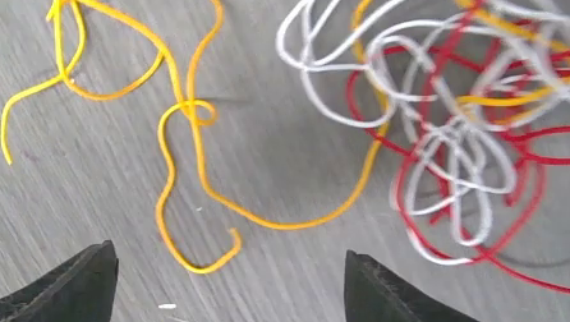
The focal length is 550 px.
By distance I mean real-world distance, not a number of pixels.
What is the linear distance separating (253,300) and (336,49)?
0.381 ft

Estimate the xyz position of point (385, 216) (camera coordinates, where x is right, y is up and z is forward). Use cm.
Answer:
(4.0, -2.3, 22.7)

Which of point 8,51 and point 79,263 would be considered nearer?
point 79,263

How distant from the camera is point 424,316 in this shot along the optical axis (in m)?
0.097

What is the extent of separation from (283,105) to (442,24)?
6.4cm

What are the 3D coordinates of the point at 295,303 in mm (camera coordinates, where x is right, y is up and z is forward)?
(4, -64, 245)

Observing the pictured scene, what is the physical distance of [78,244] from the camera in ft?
0.831

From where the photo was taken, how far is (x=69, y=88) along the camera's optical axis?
23.1 cm

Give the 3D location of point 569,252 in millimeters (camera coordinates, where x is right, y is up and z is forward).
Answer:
(109, -36, 220)

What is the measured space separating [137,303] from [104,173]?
66mm

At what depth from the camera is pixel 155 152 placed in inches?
9.20

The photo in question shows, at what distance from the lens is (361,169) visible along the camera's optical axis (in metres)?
0.223

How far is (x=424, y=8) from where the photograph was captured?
0.202 metres

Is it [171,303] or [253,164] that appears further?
[171,303]

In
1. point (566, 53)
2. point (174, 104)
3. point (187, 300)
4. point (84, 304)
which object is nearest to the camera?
point (84, 304)

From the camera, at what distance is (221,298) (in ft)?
0.819

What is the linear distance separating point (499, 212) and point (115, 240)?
16.5 cm

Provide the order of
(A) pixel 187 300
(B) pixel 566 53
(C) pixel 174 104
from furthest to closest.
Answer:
1. (A) pixel 187 300
2. (C) pixel 174 104
3. (B) pixel 566 53

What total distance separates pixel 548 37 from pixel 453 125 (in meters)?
0.042

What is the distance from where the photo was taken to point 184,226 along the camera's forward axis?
0.242 meters

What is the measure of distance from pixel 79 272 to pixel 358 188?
0.434 ft

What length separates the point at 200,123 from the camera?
227 mm

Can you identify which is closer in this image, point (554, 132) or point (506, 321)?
point (554, 132)
